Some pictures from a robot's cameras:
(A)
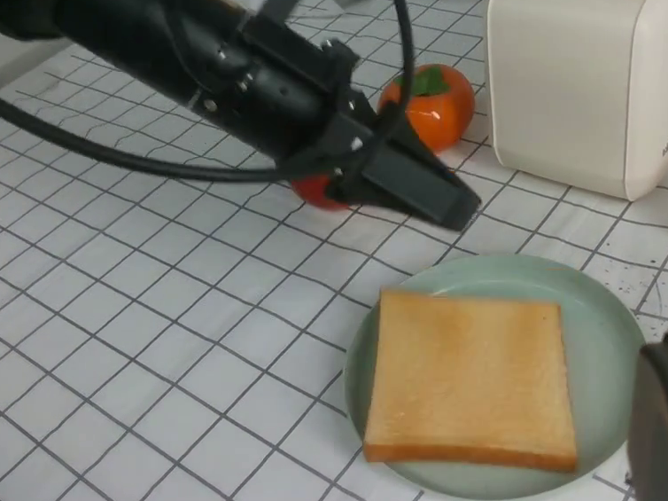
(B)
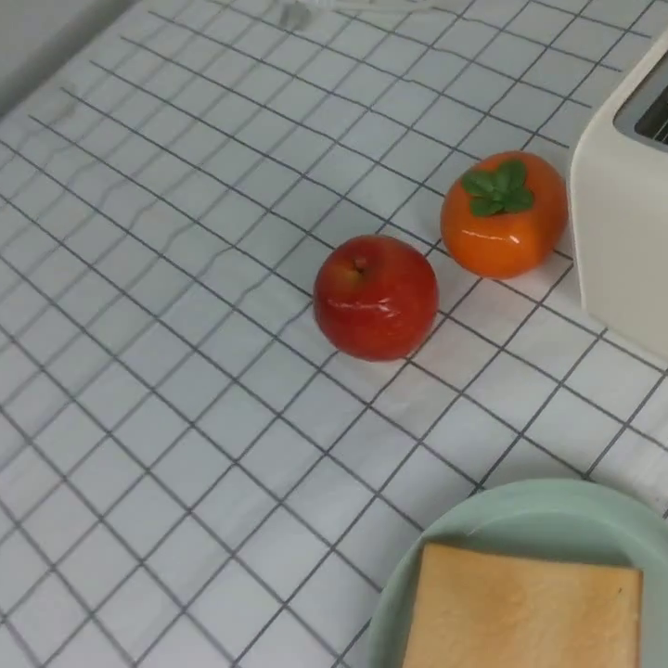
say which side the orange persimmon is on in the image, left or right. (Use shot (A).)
right
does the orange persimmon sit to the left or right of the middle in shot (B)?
right
